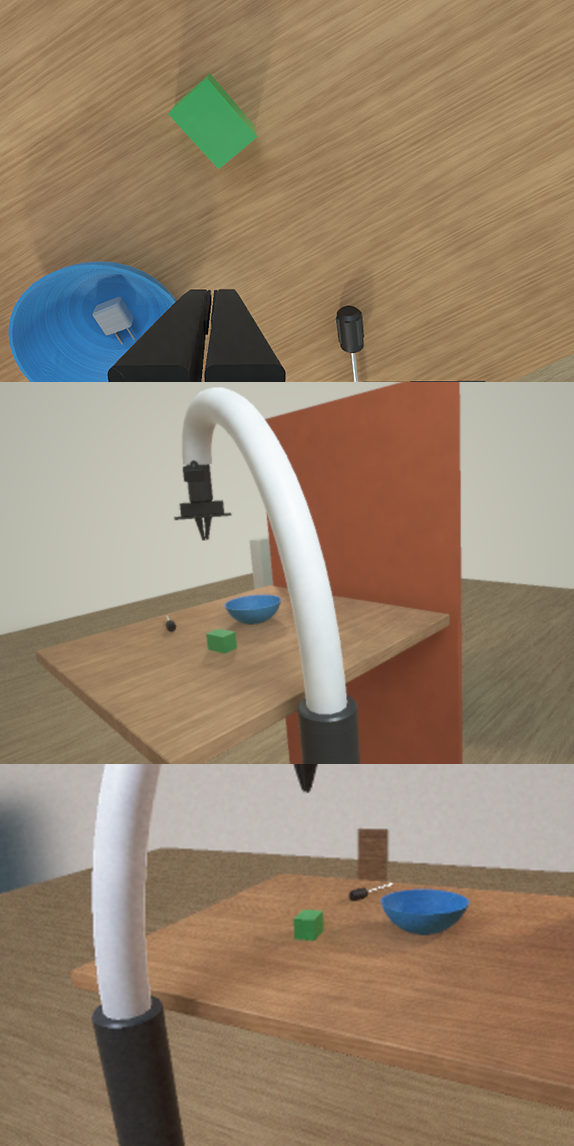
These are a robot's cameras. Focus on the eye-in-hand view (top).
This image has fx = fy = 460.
1. For alignment with the charger, what lateral step should the arm take, in centimeters? A rough figure will do.
11 cm left
2. How far in front of the tool tip does the screwdriver sit along the tool axis, ignoring sideways offset, in centimeters? A rough figure will do.
23 cm
3. What's the lateral misalignment of the screwdriver relative to the jaws, in centimeters? A rough figure will do.
11 cm right
4. The gripper needs to line up with the bowl; what side-to-side move does that take, in centimeters? A rough figure will do.
15 cm left
5. Still short of the charger after the jaws advance 10 cm straight ahead? Reply YES or NO.
YES
6. What is the distance that the fingertips are from the block, in centimeters? A rough figure will do.
21 cm
